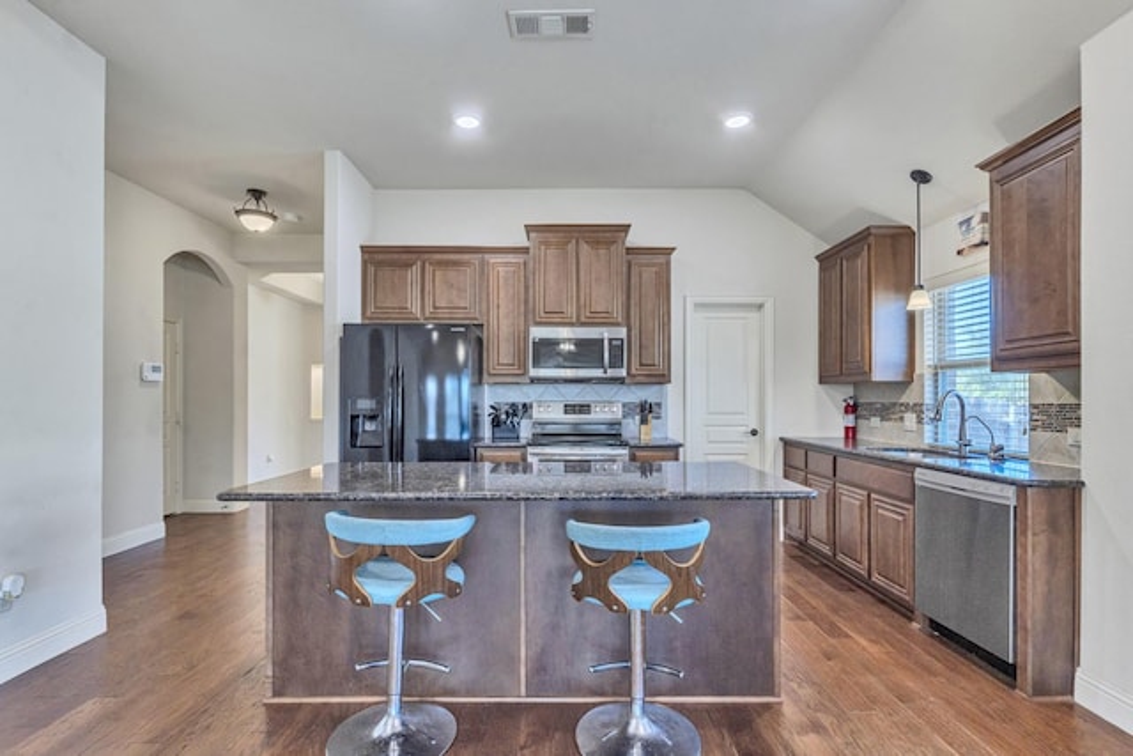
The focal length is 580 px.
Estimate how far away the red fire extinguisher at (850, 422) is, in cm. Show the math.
Edge pixels: (849, 396), (849, 443)
Real span ≈ 39.4 cm
Span in pixels = 443 - 396 = 47 px
Depth = focal length * real span / span in pixels = 580 * 39.4 / 47 = 486.2 cm
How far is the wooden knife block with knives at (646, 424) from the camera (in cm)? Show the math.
Edge pixels: (646, 400), (645, 443)
Real span ≈ 36.3 cm
Span in pixels = sqrt((646 - 645)^2 + (443 - 400)^2) = 43 px
Depth = focal length * real span / span in pixels = 580 * 36.3 / 43 = 489.6 cm
